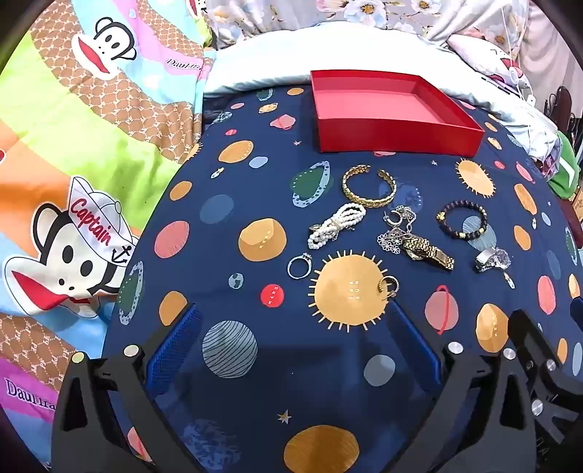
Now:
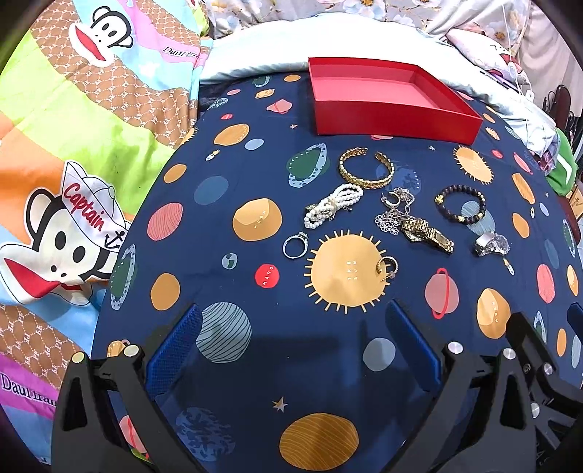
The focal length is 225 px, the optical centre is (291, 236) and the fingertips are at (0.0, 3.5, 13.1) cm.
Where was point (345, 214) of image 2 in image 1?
[348, 234]
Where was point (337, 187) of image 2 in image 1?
[340, 207]
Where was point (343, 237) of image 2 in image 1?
[346, 258]
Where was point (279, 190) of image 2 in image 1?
[283, 210]
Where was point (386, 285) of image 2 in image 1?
[387, 304]
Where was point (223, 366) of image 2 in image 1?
[230, 381]
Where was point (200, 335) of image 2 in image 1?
[208, 351]
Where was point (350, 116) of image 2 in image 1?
[353, 133]
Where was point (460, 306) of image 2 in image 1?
[460, 322]
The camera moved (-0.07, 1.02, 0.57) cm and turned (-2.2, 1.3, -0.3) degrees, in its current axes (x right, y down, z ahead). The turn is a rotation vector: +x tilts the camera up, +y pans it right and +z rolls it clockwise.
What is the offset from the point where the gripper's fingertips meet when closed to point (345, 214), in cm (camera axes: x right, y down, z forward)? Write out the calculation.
Match in image 1: (348, 234)
Lens distortion: small
Without the rotation = (348, 234) rotated by (2.2, -1.3, 0.3) degrees = (343, 226)
Shift in y = 226 - 214 = 12 px
Pixels from centre = 226 - 236 = -10 px
Depth = (focal length × move down - pixels from centre × move ahead) / shift = (225 × 1.02 - (-10) × 0.57) / 12 = (229.5 - (-5.7)) / 12 = 235.2 / 12 = 19.6 cm
Right of the camera ≈ 4.9 cm
Down from the camera ≈ -2.0 cm
Offset = (right, down, depth) - fingertips = (4.9, -2.0, 19.6) - (0.0, 3.5, 13.1) = (4.9, -5.5, 6.5) cm
Would closing now pinch that exact spot? no
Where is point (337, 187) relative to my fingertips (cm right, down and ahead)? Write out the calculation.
Match in image 1: (340, 207)
Lens distortion: small
Without the rotation = (340, 207) rotated by (2.2, -1.3, 0.3) degrees = (335, 199)
Shift in y = 199 - 187 = 12 px
Pixels from centre = 199 - 236 = -37 px
Depth = (focal length × move down - pixels from centre × move ahead) / shift = (225 × 1.02 - (-37) × 0.57) / 12 = (229.5 - (-21.09)) / 12 = 250.59 / 12 = 20.9 cm
Right of the camera ≈ 4.4 cm
Down from the camera ≈ -4.7 cm
Offset = (right, down, depth) - fingertips = (4.4, -4.7, 20.9) - (0.0, 3.5, 13.1) = (4.4, -8.2, 7.8) cm
Would closing now pinch that exact spot? no
